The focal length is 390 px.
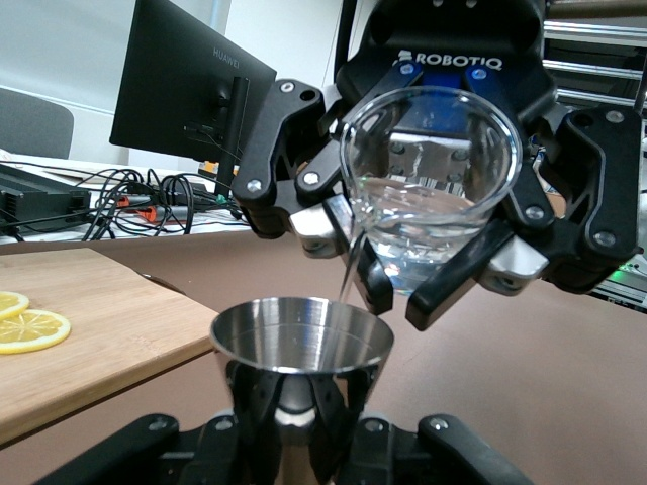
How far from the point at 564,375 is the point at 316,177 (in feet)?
1.620

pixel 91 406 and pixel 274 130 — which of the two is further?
pixel 91 406

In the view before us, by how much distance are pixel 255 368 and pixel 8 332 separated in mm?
282

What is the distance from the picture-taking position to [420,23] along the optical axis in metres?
0.182

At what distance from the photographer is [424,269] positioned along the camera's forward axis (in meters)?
0.150

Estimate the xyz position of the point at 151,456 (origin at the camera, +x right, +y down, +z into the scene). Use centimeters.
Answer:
(-4.5, 5.3, 9.8)

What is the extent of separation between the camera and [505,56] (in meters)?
0.175

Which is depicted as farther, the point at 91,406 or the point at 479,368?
the point at 479,368

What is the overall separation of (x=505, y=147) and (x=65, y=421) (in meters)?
0.280

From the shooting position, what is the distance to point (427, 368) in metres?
0.423

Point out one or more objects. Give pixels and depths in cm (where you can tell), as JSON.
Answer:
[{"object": "clear glass beaker", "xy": [430, 193]}, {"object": "small steel measuring cup", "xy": [301, 338], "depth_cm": 12.2}]

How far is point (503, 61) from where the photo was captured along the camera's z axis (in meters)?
0.174

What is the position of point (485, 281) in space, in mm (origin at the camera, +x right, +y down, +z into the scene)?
(61, 13, 150)

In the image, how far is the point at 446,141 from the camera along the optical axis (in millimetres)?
149

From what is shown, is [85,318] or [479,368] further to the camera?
[479,368]

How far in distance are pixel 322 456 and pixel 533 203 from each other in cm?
11.4

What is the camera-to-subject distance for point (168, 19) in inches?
32.61

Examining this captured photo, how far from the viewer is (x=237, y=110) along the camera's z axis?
1.024m
